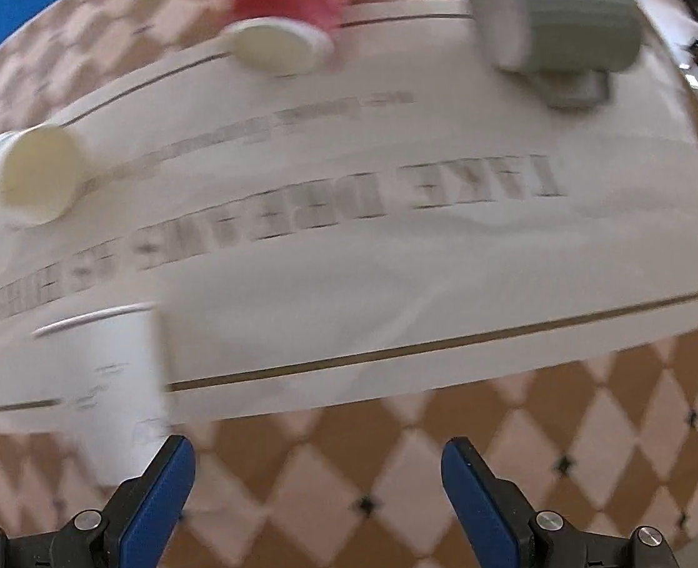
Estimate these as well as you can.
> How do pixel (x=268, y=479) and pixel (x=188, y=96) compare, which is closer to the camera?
Pixel (x=268, y=479)
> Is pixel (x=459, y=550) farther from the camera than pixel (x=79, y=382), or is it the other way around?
Pixel (x=79, y=382)
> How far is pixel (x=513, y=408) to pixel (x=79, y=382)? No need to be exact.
0.29 meters
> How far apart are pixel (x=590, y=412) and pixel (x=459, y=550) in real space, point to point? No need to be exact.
0.12 meters
